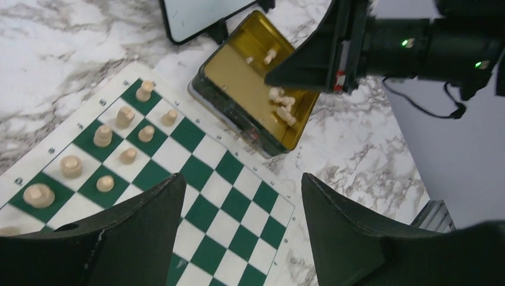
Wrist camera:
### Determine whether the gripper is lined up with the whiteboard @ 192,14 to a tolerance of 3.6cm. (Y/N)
N

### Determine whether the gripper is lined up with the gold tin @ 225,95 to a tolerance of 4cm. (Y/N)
N

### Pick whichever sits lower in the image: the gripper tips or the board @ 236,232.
the board @ 236,232

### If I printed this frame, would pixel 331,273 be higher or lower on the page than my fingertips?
lower

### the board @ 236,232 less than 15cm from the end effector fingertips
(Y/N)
N

